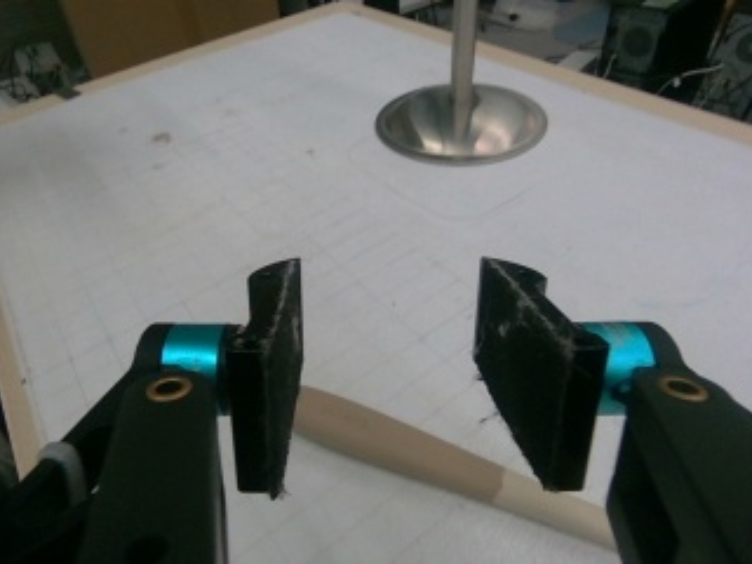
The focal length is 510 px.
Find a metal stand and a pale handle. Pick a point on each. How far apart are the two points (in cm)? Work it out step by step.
Metal stand: pixel (457, 123), depth ≈ 43.7 cm
Pale handle: pixel (339, 424), depth ≈ 23.2 cm
Gap in the image plane ≈ 22.6 cm
Depth gap = 43.7 − 23.2 = 20.5 cm
Distance = √(gap in the image plane² + depth gap²) = √(22.6² + 20.5²) = 30.5 cm
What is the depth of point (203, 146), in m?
0.47
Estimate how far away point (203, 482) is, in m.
0.05
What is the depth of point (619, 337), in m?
0.08
